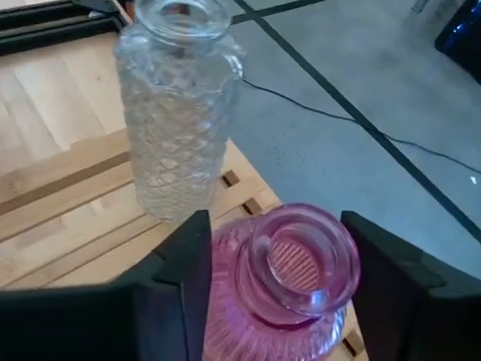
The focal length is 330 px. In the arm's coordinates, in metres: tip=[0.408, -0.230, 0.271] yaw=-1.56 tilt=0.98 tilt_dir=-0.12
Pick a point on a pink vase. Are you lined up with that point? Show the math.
Pink vase: at (277, 276)
Where the gripper would land, going straight down: (277, 234)
Error right in the image ≈ -0.006 m
Error up in the image ≈ -0.020 m
Image right, in the arm's axes = (cos(yaw), sin(yaw)) = (cos(-1.56), sin(-1.56)) = (0.011, -1.000)
Image up, in the arm's axes = (-sin(yaw), cos(yaw)) = (1.000, 0.011)
Move = error right * image right + error up * image up = -0.006 * (0.011, -1.000) + (-0.020) * (1.000, 0.011) = (-0.020, 0.006) m
Goal = tip + move = (0.408, -0.230) + (-0.020, 0.006) = (0.388, -0.224) m
Distance to move = sqrt((-0.020)^2 + 0.006^2) = 0.021 m
Lined up (within 0.02 m)? 0.021 >= 0.02, so no
